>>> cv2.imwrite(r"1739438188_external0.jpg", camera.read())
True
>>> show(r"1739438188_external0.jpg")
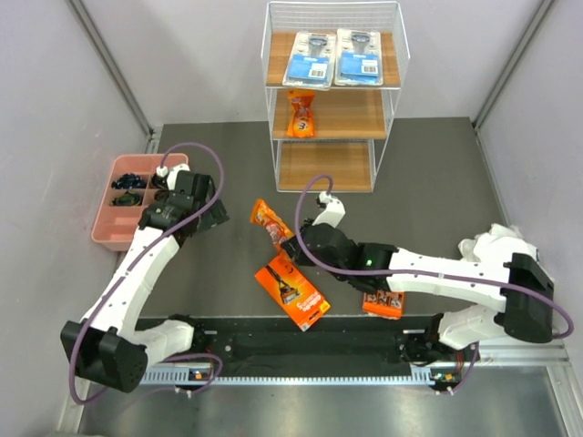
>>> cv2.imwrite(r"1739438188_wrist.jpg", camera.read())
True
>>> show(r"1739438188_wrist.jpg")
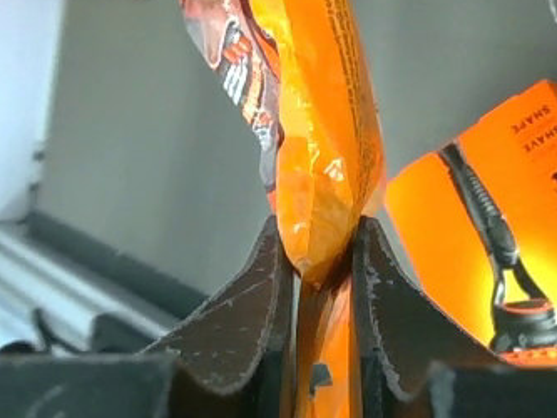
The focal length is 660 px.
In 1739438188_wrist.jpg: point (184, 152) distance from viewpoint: 46.3 cm
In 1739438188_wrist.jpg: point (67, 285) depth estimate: 56.0 cm
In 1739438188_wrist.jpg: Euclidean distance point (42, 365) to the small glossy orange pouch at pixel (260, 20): 10.1 cm
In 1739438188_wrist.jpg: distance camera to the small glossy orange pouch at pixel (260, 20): 12.6 cm
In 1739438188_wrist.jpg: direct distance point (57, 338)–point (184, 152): 20.8 cm
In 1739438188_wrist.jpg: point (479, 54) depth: 31.0 cm
